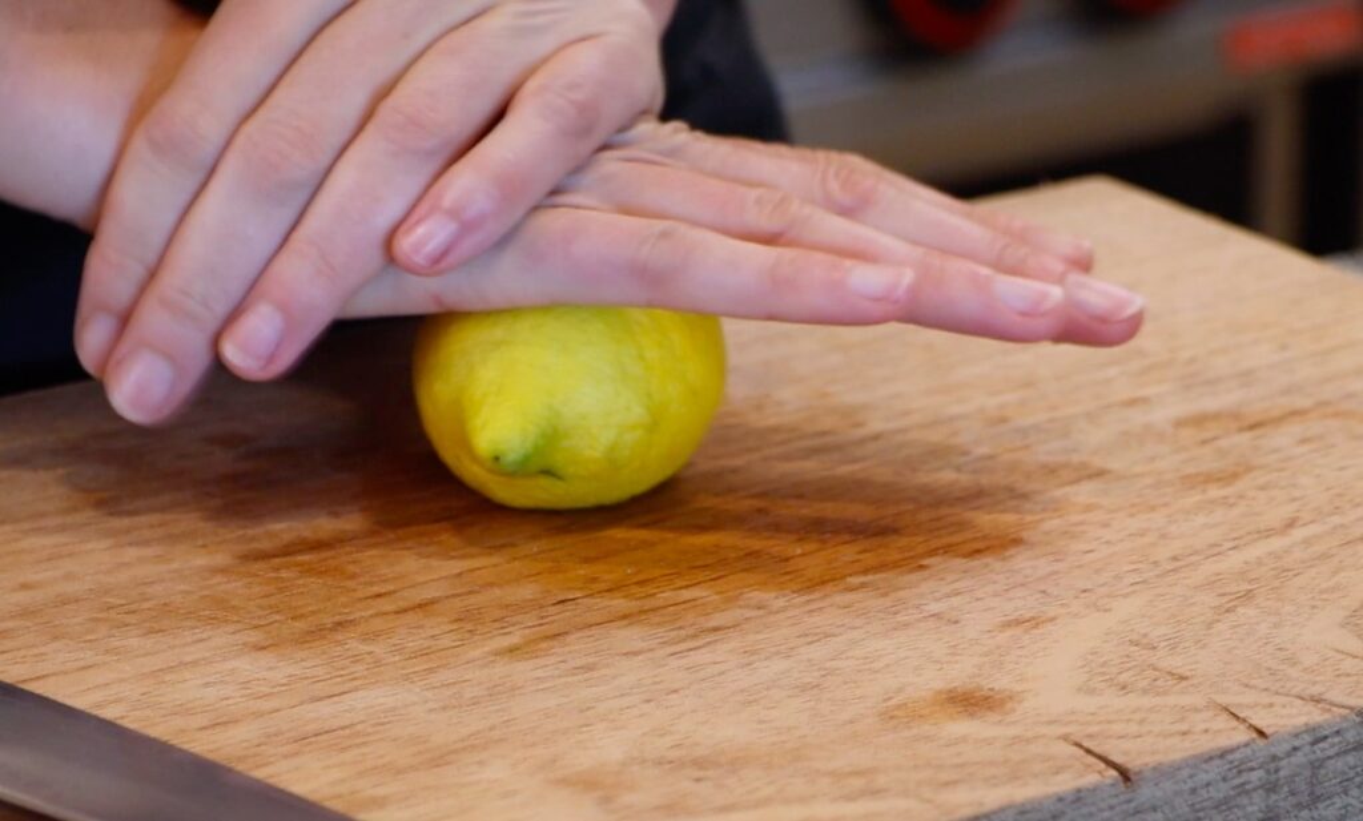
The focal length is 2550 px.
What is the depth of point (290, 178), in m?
0.541
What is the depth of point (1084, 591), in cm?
50.0
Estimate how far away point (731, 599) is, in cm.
50.4
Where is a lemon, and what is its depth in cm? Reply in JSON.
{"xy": [566, 399], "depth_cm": 52.0}
